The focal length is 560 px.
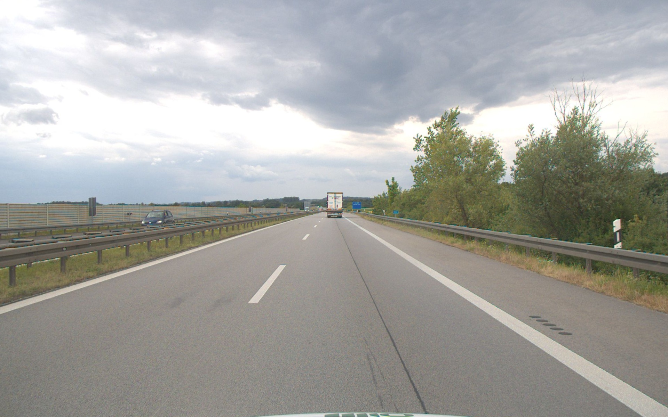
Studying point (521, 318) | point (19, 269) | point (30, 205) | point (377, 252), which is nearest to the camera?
point (521, 318)

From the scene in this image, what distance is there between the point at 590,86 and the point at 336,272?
44.3 ft

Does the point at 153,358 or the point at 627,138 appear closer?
the point at 153,358

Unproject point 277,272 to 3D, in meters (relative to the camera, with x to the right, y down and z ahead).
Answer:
(-1.44, 1.50, 13.09)

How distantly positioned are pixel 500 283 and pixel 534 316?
3520mm

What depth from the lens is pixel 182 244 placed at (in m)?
21.8

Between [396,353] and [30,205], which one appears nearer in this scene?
[396,353]

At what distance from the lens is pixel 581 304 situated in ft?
29.3

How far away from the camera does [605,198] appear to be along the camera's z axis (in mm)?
22086

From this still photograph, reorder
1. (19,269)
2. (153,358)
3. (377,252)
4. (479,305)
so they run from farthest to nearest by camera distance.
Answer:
1. (377,252)
2. (19,269)
3. (479,305)
4. (153,358)

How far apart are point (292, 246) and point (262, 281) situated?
1037 cm

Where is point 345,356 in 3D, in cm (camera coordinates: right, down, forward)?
(6, 151, 588)

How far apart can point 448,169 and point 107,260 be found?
27332 millimetres

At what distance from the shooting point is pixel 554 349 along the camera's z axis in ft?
20.1

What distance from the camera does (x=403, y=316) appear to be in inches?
310

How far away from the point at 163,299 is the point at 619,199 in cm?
1689

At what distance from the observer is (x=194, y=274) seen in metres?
12.6

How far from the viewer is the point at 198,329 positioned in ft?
22.7

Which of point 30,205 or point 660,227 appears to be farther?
point 30,205

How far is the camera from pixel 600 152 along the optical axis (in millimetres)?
20551

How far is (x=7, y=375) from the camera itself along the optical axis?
5.06m

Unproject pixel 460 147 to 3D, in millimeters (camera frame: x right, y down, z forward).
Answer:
(8110, -3672, 37719)

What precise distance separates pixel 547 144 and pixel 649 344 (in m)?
15.6
